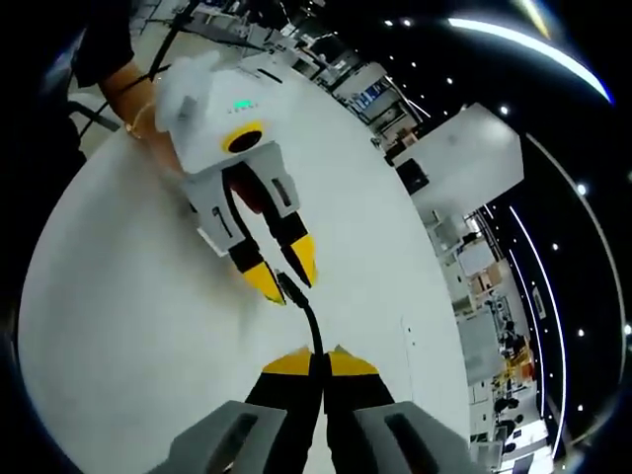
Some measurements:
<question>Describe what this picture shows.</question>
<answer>A fisheye view over a white table shows a gripper with yellow-tipped jaws holding a black cable, while a similar hand-held gripper reaches toward the cable's end, with a large, brightly lit room behind.</answer>
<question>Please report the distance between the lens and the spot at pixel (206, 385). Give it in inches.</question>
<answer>5.2 inches</answer>
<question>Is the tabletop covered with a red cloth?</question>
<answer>No, the tabletop is plain white.</answer>
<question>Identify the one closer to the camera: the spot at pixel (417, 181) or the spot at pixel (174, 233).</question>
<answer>the spot at pixel (174, 233)</answer>
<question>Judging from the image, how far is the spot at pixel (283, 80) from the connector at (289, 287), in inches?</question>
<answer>39.2 inches</answer>
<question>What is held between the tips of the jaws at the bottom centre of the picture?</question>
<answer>It is a thin black cable.</answer>
